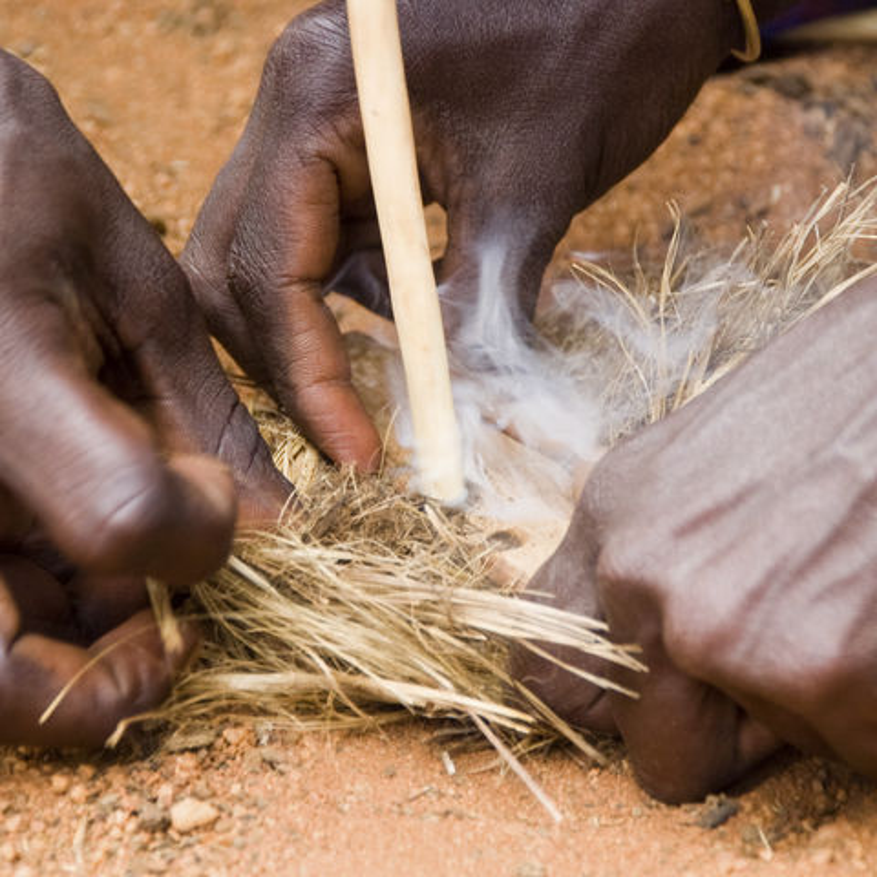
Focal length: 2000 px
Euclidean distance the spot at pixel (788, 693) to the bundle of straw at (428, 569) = 10.6 cm
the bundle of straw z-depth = 47.5 cm
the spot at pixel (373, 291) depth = 60.3 cm
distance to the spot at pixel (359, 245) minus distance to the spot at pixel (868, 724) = 18.5 cm
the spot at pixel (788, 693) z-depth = 40.1 cm
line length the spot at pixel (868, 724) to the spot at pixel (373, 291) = 24.6 cm
